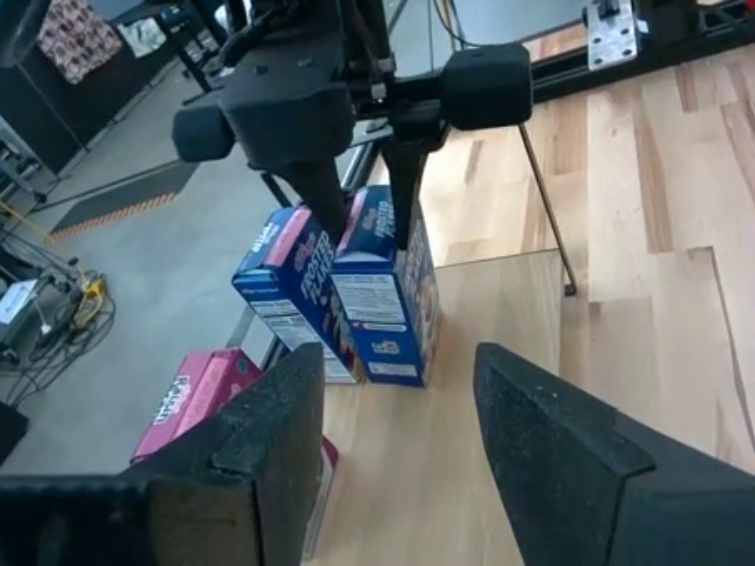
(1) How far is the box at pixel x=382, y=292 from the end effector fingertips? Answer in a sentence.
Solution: From the end effector fingertips to the box at pixel x=382, y=292 it is 213 millimetres.
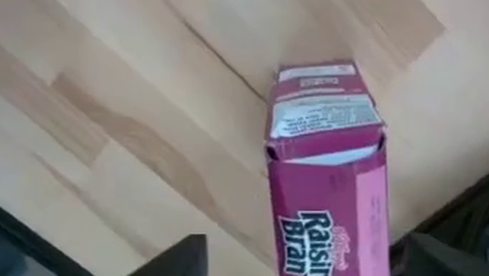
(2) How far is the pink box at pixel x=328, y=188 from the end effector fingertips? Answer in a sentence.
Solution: From the end effector fingertips to the pink box at pixel x=328, y=188 it is 44 millimetres.
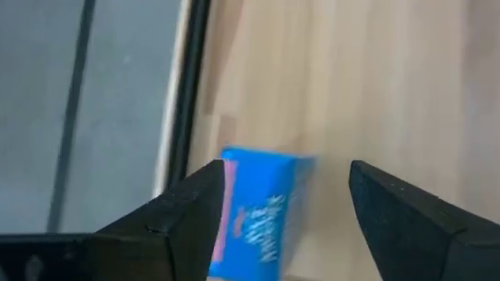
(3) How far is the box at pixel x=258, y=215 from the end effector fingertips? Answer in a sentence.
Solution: From the end effector fingertips to the box at pixel x=258, y=215 it is 48 millimetres.
